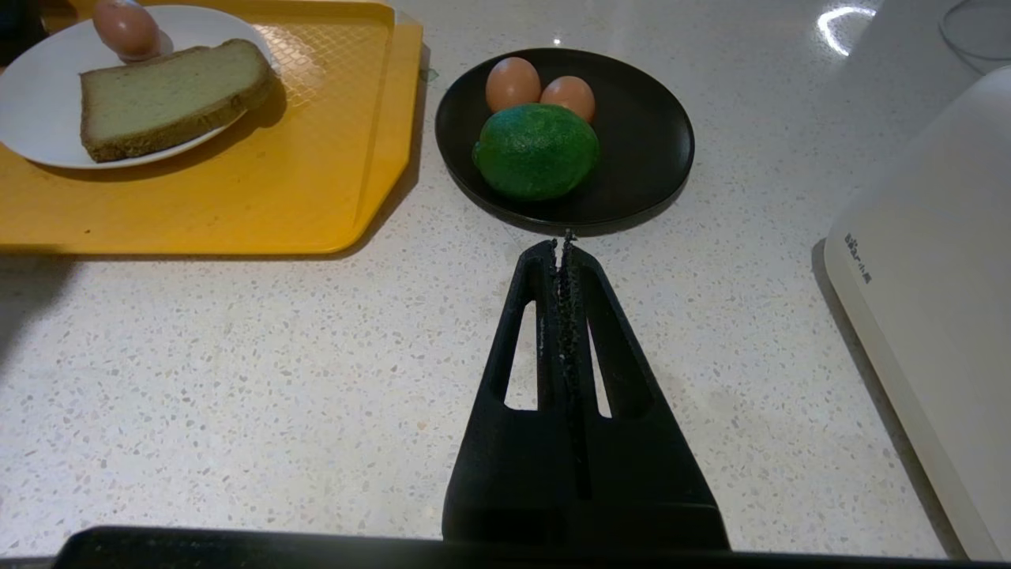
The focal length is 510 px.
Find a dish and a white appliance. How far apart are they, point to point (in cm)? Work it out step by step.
Dish: pixel (648, 134), depth ≈ 40.6 cm
White appliance: pixel (941, 315), depth ≈ 25.0 cm
Offset across the image ≈ 17.2 cm
Depth offset = 40.6 - 25.0 = 15.6 cm
Distance = sqrt(offset across the image^2 + depth offset^2) = sqrt(17.2^2 + 15.6^2) = 23.2 cm
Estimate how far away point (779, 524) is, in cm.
26.8
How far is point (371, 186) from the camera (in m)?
0.336
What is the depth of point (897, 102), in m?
0.455
